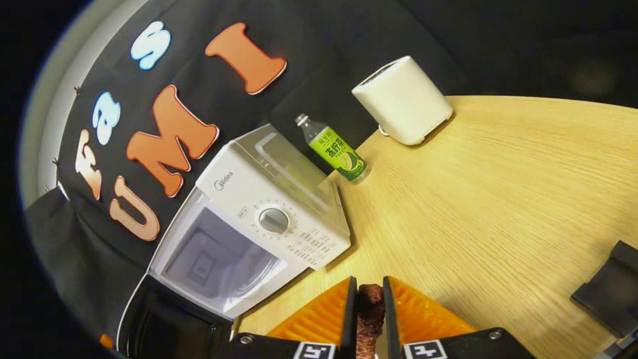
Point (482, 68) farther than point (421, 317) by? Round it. about 0.53 m
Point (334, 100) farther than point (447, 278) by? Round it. about 0.56 m
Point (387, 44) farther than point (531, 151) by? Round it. about 0.48 m
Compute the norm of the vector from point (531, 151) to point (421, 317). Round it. about 0.26 m
